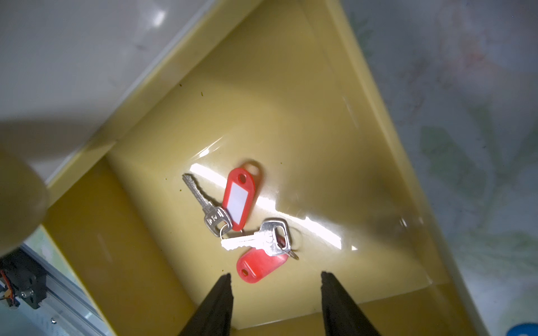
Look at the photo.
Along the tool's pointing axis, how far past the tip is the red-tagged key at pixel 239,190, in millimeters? It's 49 millimeters.
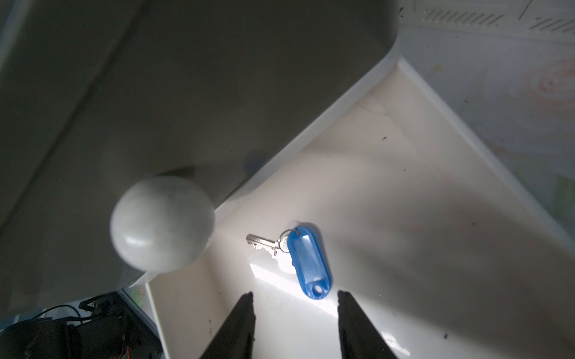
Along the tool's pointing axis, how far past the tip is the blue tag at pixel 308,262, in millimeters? It's 43 millimeters.
